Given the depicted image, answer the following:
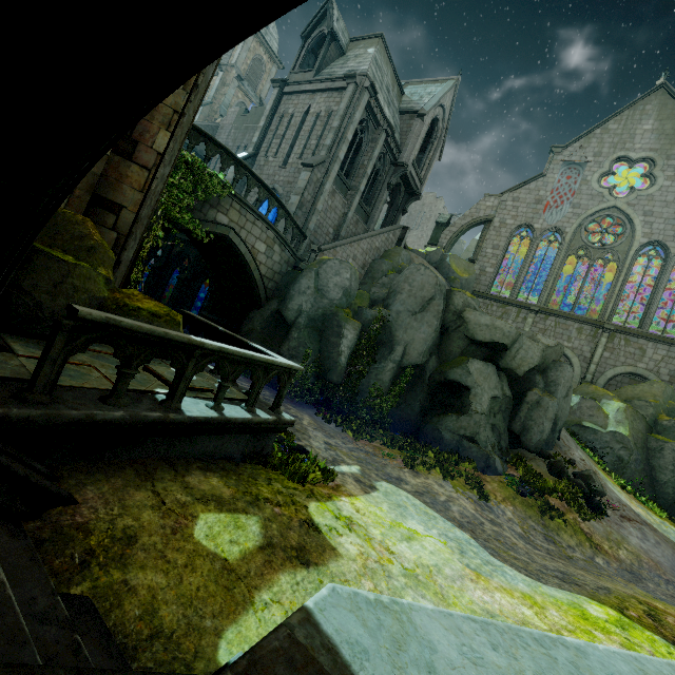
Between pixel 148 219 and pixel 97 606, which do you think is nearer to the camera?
pixel 97 606

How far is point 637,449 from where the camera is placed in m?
19.0

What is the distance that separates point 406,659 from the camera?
1954 millimetres

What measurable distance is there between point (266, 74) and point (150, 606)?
5103 cm

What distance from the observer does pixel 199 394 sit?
521 centimetres

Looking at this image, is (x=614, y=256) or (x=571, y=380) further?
(x=614, y=256)

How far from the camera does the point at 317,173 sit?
20188mm

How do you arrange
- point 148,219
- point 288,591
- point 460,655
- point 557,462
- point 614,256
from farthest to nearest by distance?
point 614,256 > point 557,462 > point 148,219 > point 288,591 > point 460,655

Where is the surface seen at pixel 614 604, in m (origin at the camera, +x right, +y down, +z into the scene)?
(5.32, 5.13, 6.48)

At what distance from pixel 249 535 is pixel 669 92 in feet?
135

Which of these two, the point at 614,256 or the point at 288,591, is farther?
the point at 614,256

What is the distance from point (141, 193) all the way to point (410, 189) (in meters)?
26.6

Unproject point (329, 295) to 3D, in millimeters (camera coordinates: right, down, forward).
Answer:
(-369, -1942, 15734)

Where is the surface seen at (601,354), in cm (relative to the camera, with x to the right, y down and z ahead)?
(1908, 126, 2438)

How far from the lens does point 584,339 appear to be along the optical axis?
997 inches

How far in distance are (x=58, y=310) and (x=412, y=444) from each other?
503 inches

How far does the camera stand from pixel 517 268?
40094 millimetres

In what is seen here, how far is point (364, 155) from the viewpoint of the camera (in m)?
23.5

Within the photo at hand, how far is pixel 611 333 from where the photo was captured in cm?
2467

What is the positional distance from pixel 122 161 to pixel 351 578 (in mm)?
8321

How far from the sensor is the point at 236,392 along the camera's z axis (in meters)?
6.15

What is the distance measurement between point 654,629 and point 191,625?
26.8ft

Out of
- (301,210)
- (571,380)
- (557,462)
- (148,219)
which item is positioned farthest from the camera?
(301,210)
